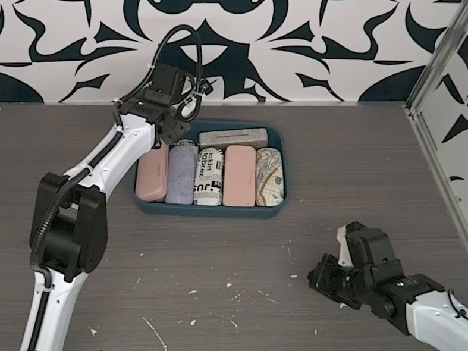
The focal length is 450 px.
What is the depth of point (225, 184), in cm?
99.6
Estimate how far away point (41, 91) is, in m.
1.236
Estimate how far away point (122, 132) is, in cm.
69.0
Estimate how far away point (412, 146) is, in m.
1.183
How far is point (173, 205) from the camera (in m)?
0.967
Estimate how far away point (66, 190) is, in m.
0.622
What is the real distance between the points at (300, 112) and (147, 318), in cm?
70.7
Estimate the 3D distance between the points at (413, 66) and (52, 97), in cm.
98.0
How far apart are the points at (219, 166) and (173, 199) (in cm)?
13.1
